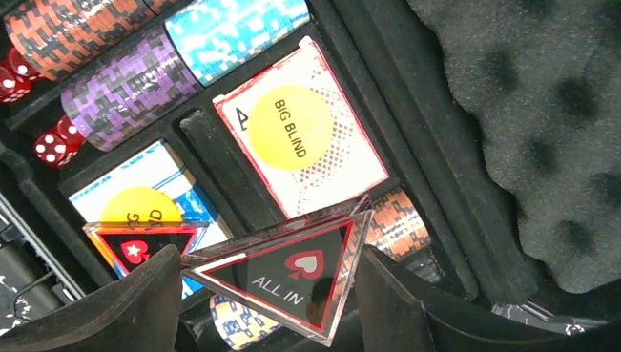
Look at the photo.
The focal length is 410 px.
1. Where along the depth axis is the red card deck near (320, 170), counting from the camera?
Roughly 245 mm
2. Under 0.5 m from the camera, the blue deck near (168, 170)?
Yes
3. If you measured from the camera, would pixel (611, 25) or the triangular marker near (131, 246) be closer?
Pixel (611, 25)
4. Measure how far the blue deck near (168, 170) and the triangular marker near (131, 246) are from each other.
Roughly 49 mm
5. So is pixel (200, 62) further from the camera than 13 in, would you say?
No
